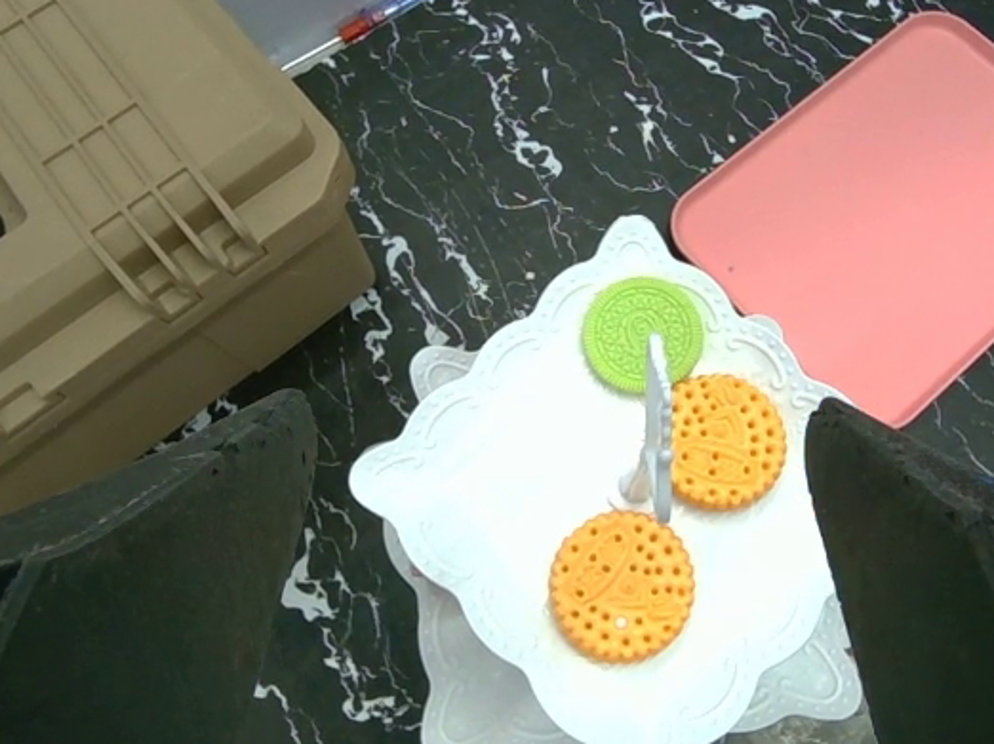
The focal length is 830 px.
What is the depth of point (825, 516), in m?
0.14
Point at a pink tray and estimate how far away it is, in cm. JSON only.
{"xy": [890, 223], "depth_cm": 60.0}
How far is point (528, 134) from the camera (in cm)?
63.7
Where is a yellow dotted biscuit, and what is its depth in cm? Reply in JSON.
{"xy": [621, 566], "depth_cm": 27.2}
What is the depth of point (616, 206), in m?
0.61
